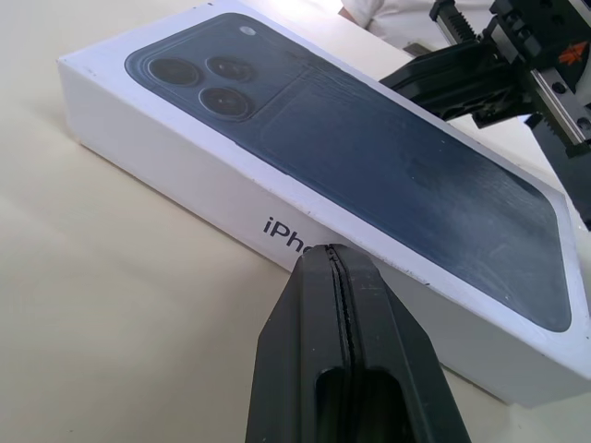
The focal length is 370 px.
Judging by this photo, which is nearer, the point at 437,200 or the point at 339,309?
the point at 339,309

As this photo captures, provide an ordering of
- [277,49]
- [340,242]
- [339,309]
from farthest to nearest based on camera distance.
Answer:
1. [277,49]
2. [340,242]
3. [339,309]

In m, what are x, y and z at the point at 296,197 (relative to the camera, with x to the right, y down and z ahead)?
(0.000, -0.007, 0.096)

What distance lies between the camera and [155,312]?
98 millimetres

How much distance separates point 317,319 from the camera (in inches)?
2.53

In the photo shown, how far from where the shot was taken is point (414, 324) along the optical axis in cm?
6.8

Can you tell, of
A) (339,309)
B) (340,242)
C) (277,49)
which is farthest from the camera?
(277,49)

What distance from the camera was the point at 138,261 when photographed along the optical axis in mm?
107

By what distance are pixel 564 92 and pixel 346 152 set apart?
0.110 metres

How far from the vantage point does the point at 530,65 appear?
15.6 centimetres

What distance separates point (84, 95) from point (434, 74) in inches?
5.68

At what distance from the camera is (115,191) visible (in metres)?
0.120

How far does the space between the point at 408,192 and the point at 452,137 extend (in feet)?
0.176

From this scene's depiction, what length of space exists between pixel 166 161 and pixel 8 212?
47 millimetres

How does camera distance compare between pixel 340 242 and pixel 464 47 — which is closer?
pixel 340 242

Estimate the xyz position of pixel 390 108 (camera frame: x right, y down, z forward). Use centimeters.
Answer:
(3.9, -4.8, 15.1)

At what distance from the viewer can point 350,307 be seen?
0.067 metres

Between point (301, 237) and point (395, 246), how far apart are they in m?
0.026

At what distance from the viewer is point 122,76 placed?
0.341 ft

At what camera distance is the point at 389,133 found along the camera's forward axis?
0.455 ft

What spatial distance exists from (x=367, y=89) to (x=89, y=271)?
4.91 inches

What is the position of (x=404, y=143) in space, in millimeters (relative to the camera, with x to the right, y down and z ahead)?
(41, -30, 138)
